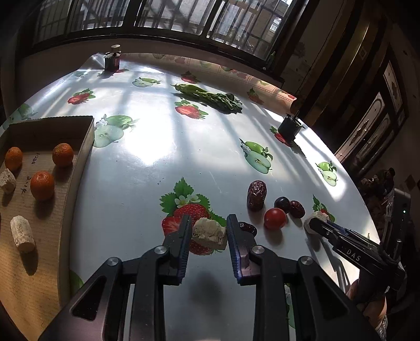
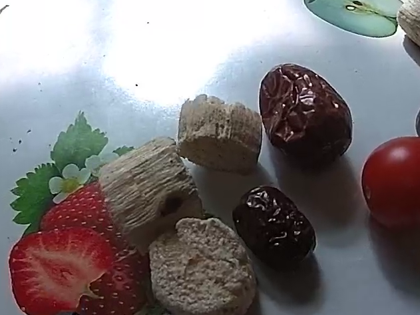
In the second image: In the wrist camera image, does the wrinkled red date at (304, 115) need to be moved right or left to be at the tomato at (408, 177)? right
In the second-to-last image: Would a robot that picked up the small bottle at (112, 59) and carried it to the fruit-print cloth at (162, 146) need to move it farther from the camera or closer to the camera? closer
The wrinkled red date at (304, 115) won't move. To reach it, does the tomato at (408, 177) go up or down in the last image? up
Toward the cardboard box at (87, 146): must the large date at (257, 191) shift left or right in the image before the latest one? left
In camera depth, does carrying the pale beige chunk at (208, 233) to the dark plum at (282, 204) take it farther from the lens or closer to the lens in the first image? farther
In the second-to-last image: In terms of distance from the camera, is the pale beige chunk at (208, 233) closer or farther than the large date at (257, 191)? closer
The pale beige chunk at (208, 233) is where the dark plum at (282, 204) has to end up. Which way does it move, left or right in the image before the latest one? left
